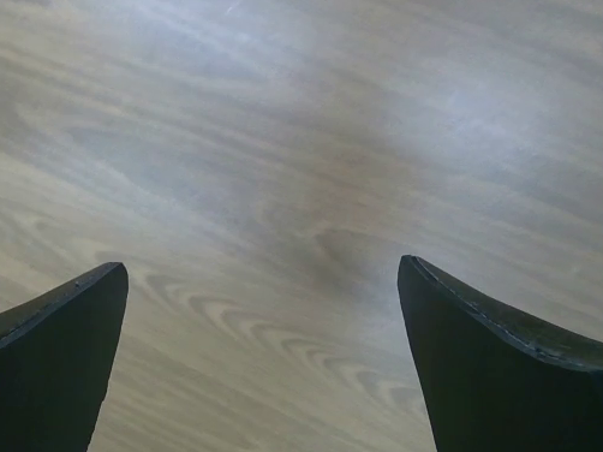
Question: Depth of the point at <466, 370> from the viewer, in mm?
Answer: 101 millimeters.

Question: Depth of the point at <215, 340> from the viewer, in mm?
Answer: 289 millimeters.

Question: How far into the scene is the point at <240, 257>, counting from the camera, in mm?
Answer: 274 millimeters.

